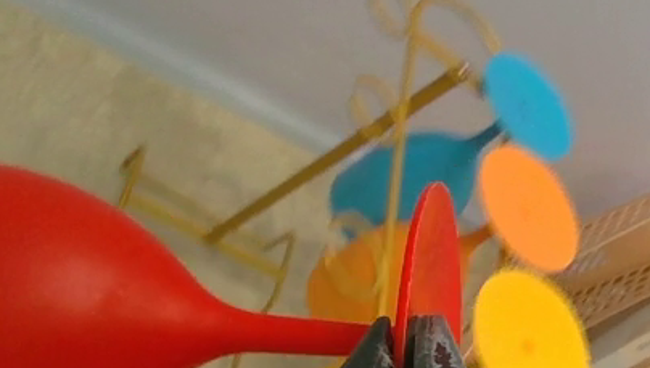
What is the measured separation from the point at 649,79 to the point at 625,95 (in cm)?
3.3

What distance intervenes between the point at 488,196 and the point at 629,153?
530mm

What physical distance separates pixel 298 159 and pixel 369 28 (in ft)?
0.58

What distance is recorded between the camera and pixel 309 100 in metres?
0.76

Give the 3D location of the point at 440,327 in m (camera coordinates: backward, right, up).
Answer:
(-0.135, 0.023, -0.029)

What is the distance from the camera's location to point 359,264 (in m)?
0.45

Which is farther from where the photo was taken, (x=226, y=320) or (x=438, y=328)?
(x=226, y=320)

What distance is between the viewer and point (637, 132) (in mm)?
753

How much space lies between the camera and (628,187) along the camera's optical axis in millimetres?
850

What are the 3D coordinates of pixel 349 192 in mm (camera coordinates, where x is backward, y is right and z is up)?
(-497, 20, -6)

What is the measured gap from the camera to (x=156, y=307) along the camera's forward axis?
16.4 centimetres

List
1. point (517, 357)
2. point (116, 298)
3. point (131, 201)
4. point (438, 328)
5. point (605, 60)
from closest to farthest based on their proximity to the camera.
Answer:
point (438, 328) → point (116, 298) → point (517, 357) → point (131, 201) → point (605, 60)

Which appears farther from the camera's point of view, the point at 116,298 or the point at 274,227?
the point at 274,227

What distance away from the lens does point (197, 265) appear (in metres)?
0.63

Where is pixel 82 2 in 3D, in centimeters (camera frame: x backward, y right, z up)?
(-66.2, -20.8, 15.9)

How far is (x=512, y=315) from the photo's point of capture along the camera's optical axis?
0.32 m

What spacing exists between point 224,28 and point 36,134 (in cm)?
18.8

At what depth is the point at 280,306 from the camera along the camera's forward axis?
0.67 m

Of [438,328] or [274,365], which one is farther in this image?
[274,365]

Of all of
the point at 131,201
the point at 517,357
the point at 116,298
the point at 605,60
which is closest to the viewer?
the point at 116,298

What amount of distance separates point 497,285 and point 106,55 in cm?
47.0

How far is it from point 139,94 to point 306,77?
16.0 cm

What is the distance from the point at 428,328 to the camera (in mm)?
132
